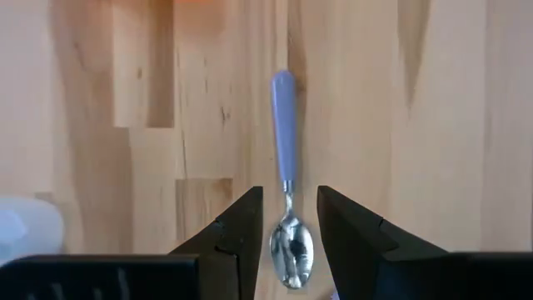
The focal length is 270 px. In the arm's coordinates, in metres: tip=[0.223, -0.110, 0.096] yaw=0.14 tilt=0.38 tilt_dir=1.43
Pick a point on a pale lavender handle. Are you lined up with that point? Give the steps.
Pale lavender handle: pixel (284, 86)
Spot straight below the gripper: (266, 178)
Offset right in the picture: about 0.014 m
Offset up in the picture: about 0.074 m
Picture right, in the arm's axes = (cos(yaw), sin(yaw)) = (cos(0.14), sin(0.14)) = (0.990, 0.140)
Picture up, in the arm's axes = (-sin(yaw), cos(yaw)) = (-0.140, 0.990)
Move = offset right * picture right + offset up * picture up = 0.014 * (0.990, 0.140) + 0.074 * (-0.140, 0.990) = (0.003, 0.075) m
Target = tip + move = (0.223, -0.110) + (0.003, 0.075) = (0.226, -0.035) m
Distance to move = sqrt(0.003^2 + 0.075^2) = 0.075 m
Lined up (within 0.02 m)? 0.075 >= 0.02, so no
